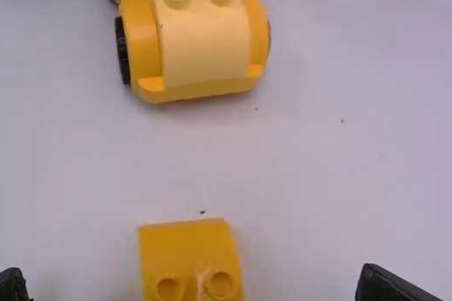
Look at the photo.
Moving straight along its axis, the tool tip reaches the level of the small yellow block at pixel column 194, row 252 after 1.1 cm.
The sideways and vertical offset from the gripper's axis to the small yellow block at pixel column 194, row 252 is 0.0 cm right and 0.2 cm up.
